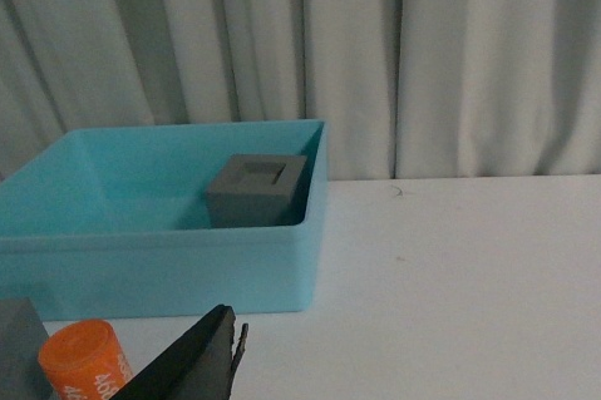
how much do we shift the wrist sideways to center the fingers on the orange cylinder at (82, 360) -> left by 20.5 centimeters
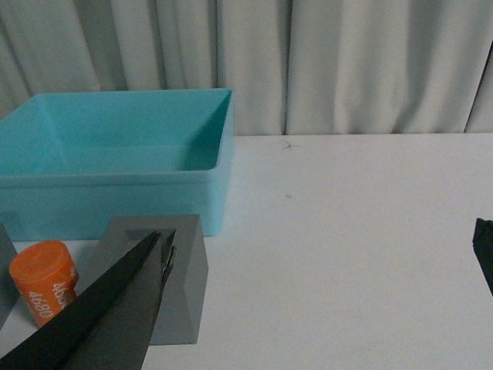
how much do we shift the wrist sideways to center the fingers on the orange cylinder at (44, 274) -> left by 20.5 centimeters
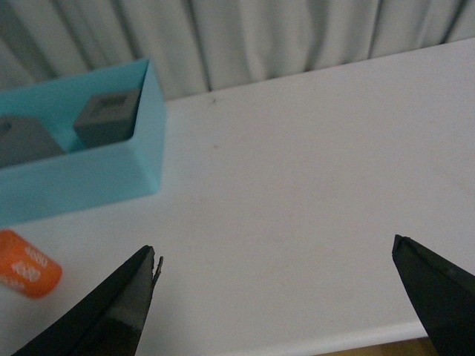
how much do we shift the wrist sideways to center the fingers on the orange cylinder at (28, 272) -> left by 23.6 centimeters
